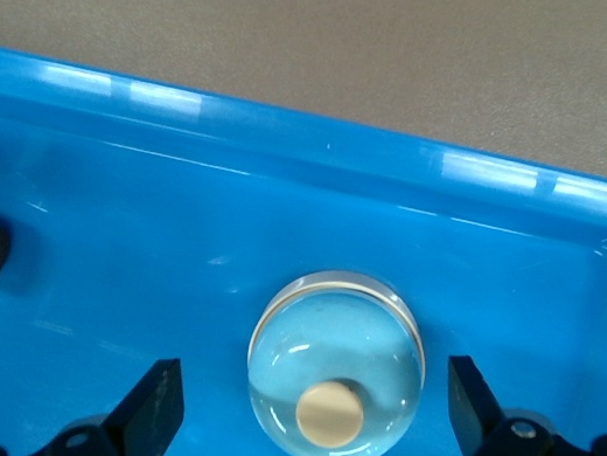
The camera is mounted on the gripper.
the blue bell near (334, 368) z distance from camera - 0.137 metres
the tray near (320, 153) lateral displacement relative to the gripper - Right: 0.003 metres
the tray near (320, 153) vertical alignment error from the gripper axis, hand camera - Up: 0.076 metres
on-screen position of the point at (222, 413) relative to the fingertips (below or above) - Below
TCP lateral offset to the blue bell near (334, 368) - Right: 0.007 metres
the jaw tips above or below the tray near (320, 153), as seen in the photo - Below
